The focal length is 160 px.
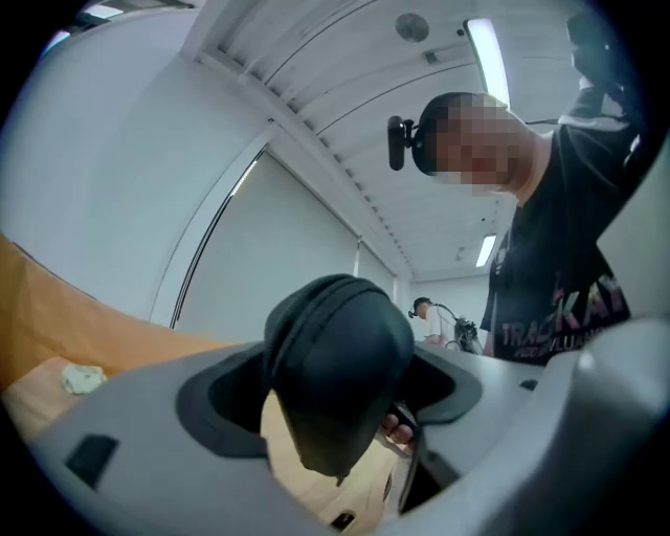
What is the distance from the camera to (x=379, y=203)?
210.9cm

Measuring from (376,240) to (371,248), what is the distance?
0.177m

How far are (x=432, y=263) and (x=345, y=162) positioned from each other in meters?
2.936

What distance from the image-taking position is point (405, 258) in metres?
3.319

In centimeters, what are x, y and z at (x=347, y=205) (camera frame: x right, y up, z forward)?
(14.2, 74.0, 187.9)

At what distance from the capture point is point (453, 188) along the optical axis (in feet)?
5.273

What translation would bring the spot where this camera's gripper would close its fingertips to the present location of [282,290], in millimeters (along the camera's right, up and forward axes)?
(-414, -140, 1040)

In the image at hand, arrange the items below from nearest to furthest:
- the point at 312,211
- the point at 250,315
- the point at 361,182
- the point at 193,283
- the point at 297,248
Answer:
1. the point at 193,283
2. the point at 250,315
3. the point at 297,248
4. the point at 312,211
5. the point at 361,182

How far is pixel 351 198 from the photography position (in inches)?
71.59

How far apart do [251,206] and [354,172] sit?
1.280 meters

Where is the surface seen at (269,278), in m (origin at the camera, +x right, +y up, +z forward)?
(-0.474, -0.100, 1.078)

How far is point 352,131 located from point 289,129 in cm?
60.7

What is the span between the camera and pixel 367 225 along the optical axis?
220.5 centimetres

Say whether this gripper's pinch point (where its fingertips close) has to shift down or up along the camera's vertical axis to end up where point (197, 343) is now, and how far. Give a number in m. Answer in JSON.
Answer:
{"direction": "down", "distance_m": 0.293}

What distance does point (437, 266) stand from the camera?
340.5 centimetres

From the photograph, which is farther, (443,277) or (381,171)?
(443,277)

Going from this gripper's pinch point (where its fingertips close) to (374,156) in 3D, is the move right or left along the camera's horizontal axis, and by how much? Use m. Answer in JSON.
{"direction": "right", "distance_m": 0.413}

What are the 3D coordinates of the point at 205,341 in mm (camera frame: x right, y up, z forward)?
(-587, -348, 550)

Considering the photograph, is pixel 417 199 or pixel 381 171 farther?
pixel 417 199

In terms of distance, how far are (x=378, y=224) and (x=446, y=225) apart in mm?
1143

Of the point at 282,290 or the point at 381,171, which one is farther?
the point at 381,171

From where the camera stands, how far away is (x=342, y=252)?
1909 mm

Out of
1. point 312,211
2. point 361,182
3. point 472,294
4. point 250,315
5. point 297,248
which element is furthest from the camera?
point 472,294

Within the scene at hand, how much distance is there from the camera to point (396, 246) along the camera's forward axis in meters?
2.953

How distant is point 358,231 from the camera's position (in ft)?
7.365

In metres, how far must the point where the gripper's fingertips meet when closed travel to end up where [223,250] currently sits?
1.014

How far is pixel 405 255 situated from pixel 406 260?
0.214m
